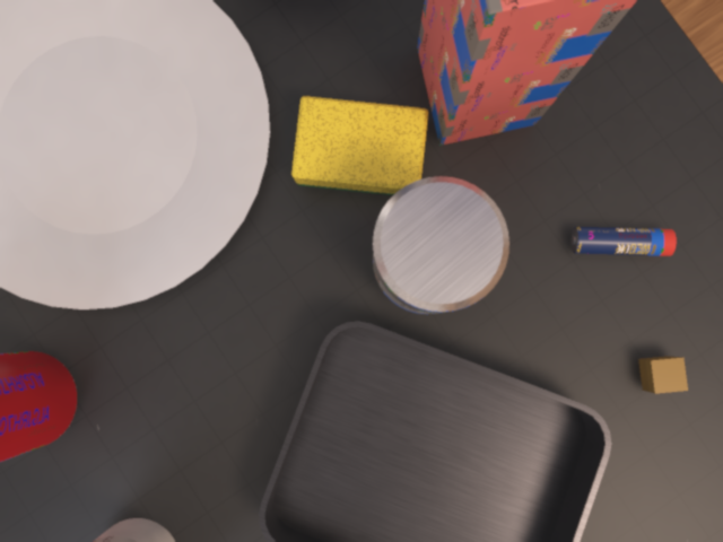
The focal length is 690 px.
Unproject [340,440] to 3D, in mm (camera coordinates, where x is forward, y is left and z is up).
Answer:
(471, 14, -116)

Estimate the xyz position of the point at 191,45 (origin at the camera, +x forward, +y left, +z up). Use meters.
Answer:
(0.486, 0.119, 0.158)

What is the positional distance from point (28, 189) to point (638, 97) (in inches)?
17.08

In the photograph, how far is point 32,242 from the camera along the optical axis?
47.9 centimetres

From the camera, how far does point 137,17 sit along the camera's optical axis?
19.28 inches

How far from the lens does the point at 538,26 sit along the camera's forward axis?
0.30 metres

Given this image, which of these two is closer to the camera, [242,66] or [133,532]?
[133,532]

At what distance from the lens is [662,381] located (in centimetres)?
45.3

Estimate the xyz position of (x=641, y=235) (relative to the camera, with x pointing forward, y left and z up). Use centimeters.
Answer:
(46.4, -18.7, 2.4)

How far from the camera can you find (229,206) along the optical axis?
0.47 m

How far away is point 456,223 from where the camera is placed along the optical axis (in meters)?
0.37

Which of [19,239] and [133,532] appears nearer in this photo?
[133,532]

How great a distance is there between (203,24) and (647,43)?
0.31 meters

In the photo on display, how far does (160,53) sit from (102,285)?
0.17m

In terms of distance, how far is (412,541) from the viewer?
0.47 metres

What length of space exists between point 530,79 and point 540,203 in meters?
0.12

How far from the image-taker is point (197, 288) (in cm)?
48.4

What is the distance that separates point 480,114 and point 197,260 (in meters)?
0.21

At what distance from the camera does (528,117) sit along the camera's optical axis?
464 millimetres

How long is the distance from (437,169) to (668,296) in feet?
0.59
